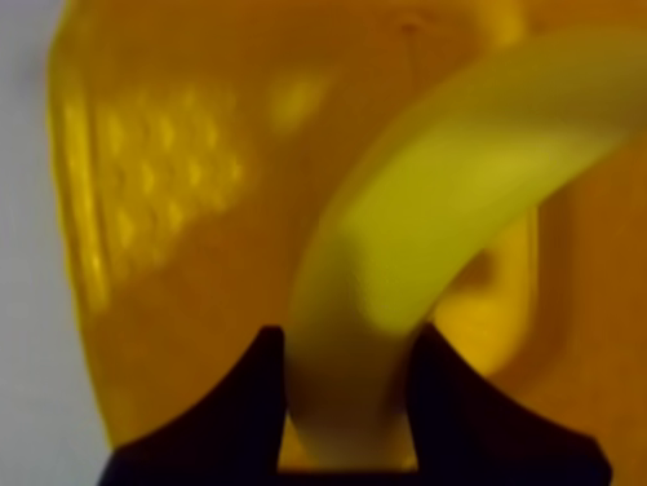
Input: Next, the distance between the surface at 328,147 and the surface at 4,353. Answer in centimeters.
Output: Straight line: 29 centimeters.
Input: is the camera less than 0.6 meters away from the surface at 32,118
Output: Yep
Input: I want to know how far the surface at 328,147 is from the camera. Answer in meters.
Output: Looks like 0.19 meters.
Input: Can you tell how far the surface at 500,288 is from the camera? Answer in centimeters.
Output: The depth is 20 centimeters.
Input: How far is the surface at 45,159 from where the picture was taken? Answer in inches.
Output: That's 10 inches.
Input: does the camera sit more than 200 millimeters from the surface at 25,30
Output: Yep
